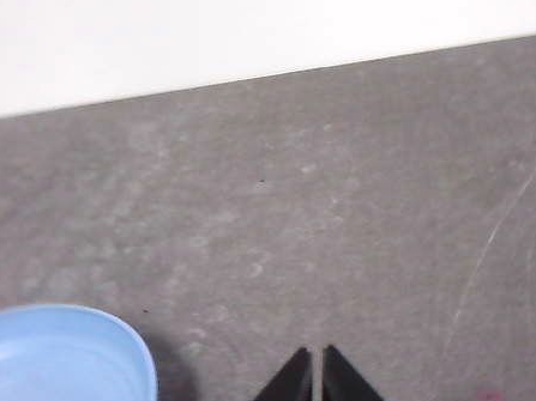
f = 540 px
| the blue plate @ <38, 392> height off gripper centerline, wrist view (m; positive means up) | -0.110 |
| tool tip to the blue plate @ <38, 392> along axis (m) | 0.136 |
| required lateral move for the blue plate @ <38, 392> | left |
